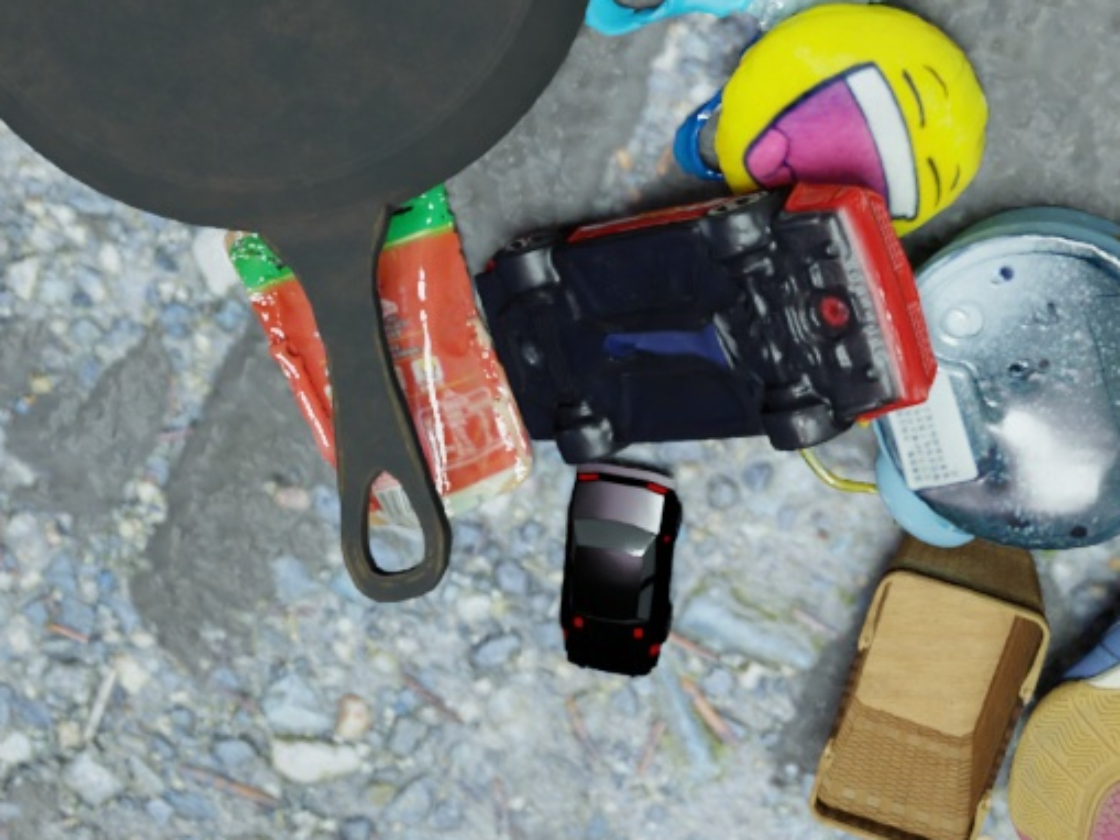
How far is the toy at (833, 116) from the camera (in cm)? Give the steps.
Edges: (679, 138), (985, 136)
Real span ≈ 10.4 cm
Apparent span = √((985 - 679)² + (138 - 136)²) = 306 px
Focal length ≈ 2020 px
Distance from the camera = focal length · real span / apparent span = 2020 · 10.4 / 306 = 68.7 cm
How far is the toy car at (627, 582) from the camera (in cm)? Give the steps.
Edges: (630, 461), (609, 672)
Real span ≈ 8.0 cm
Apparent span = √((630 - 609)² + (672 - 461)²) = 212 px
Distance from the camera = focal length · real span / apparent span = 2020 · 8.0 / 212 = 76.2 cm
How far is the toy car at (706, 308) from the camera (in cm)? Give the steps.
Edges: (504, 372), (919, 296)
Real span ≈ 14.4 cm
Apparent span = √((919 - 504)² + (372 - 296)²) = 422 px
Distance from the camera = focal length · real span / apparent span = 2020 · 14.4 / 422 = 68.9 cm
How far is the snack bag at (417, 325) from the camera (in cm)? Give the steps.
Edges: (405, 203), (501, 492)
Real span ≈ 11.3 cm
Apparent span = √((501 - 405)² + (492 - 203)²) = 305 px
Distance from the camera = focal length · real span / apparent span = 2020 · 11.3 / 305 = 74.8 cm
